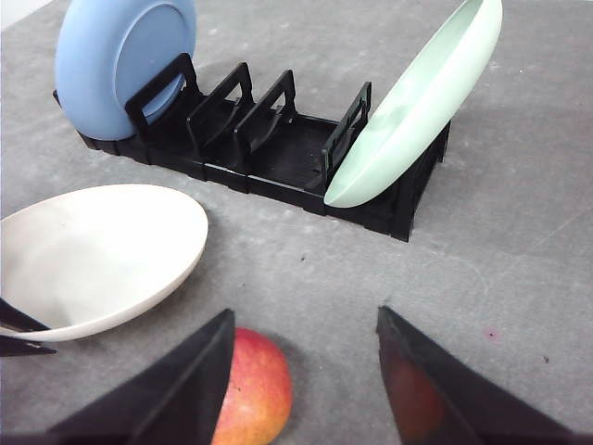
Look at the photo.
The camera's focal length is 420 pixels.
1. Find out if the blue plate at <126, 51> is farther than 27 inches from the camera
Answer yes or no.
No.
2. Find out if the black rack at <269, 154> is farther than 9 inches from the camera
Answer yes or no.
Yes.
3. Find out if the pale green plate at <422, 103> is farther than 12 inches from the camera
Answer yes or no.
No.
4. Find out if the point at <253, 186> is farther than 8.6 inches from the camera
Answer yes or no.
Yes.
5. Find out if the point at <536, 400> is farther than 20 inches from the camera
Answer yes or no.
No.
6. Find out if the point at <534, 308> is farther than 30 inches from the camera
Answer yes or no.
No.
